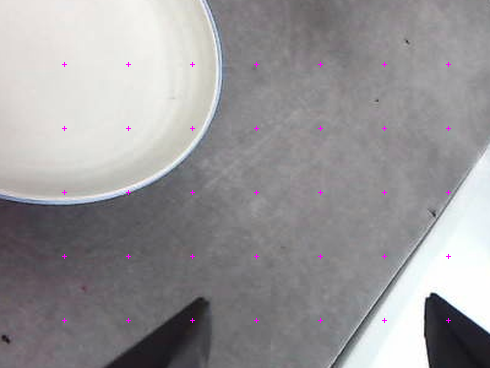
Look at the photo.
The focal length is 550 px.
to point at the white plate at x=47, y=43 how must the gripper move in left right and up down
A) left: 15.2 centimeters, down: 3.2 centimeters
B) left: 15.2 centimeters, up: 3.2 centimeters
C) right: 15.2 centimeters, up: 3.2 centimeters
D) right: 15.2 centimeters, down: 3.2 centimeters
B)
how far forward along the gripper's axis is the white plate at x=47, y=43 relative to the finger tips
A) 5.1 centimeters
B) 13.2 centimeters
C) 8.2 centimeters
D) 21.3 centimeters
D)
